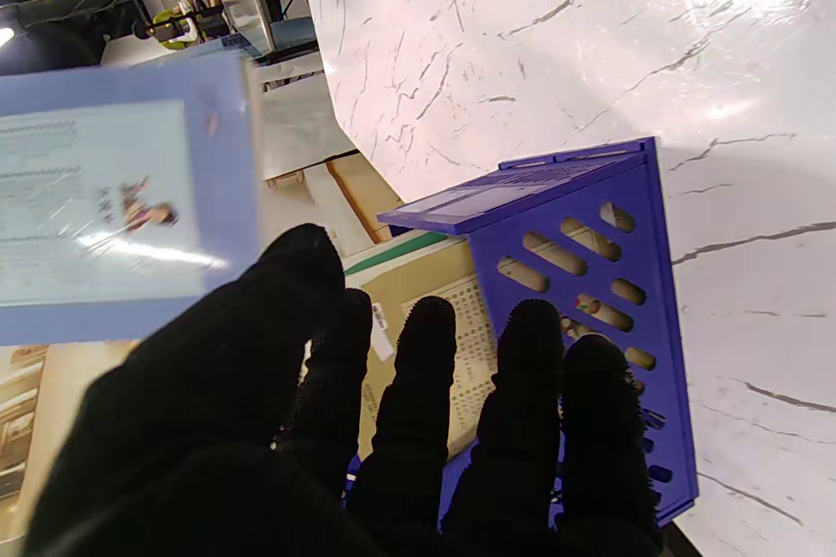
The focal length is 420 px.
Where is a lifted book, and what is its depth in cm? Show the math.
Pixel: (87, 210)
Opposite edges: (80, 69), (94, 340)
Span in the image = sqrt((94 - 80)^2 + (340 - 69)^2) = 271 px
Real span: about 14.5 cm
Distance = focal length * real span / span in the image = 420 * 14.5 / 271 = 22.5 cm
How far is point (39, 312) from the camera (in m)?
0.241
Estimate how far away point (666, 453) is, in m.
0.288
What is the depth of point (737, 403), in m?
0.248
